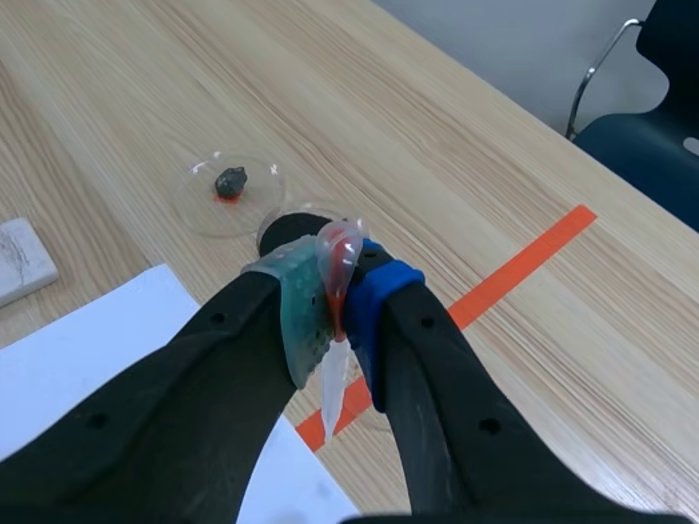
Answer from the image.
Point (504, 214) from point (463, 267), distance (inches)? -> Close to 2.9 inches.
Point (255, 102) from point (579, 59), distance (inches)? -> Close to 29.8 inches.
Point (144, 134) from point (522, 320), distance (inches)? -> Close to 14.6 inches.
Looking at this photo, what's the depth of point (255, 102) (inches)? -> Point (255, 102) sits about 20.6 inches away.
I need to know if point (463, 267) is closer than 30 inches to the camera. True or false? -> True
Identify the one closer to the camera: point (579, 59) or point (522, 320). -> The nearer one is point (522, 320).
